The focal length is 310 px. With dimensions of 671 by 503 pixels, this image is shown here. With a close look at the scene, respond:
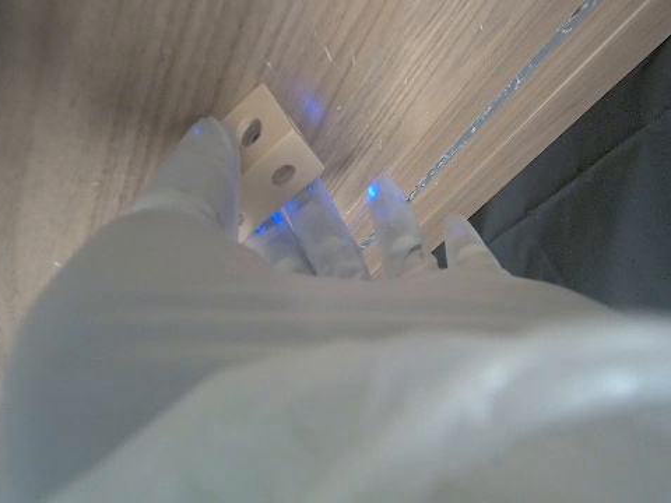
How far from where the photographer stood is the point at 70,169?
11.9 cm

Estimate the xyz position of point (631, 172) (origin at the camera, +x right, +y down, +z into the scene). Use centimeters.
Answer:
(40.4, -9.9, 40.5)

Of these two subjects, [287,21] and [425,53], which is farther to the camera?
[425,53]

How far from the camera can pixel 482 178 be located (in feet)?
1.285

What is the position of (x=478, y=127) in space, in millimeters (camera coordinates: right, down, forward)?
(128, -101, 272)

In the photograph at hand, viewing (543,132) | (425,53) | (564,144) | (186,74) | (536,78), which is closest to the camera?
(186,74)

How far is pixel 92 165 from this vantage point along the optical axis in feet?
0.402

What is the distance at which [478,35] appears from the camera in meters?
0.179

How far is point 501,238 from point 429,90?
38.6 centimetres

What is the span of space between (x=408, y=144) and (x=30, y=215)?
0.211 metres

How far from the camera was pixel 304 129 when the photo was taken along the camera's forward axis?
164mm

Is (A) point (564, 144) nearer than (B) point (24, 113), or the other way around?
(B) point (24, 113)

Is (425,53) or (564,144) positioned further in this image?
(564,144)

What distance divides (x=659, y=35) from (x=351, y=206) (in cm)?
41.2

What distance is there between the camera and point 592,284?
1.433 feet

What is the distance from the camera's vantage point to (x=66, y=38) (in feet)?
0.300

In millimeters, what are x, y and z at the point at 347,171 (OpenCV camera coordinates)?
(9, -51, 216)

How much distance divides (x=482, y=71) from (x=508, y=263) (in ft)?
1.217

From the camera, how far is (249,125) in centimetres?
11.9

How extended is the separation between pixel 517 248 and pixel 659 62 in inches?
10.63

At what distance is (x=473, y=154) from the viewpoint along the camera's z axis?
313 mm

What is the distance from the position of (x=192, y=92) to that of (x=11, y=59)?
46 mm

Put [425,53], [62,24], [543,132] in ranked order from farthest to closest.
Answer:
[543,132] → [425,53] → [62,24]
